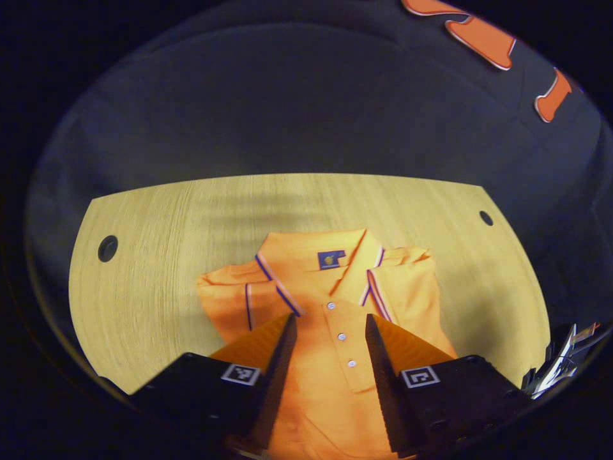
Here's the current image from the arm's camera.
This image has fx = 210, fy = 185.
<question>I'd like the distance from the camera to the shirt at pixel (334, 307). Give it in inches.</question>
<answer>9.3 inches.</answer>
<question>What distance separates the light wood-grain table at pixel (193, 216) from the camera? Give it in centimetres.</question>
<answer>30.5 centimetres.</answer>
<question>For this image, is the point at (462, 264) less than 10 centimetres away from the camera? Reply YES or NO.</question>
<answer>NO.</answer>
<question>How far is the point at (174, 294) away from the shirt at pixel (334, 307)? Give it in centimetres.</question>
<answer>21.8 centimetres.</answer>
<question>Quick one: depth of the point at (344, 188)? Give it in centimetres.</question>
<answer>37.6 centimetres.</answer>
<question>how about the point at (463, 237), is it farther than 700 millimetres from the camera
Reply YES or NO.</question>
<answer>NO.</answer>
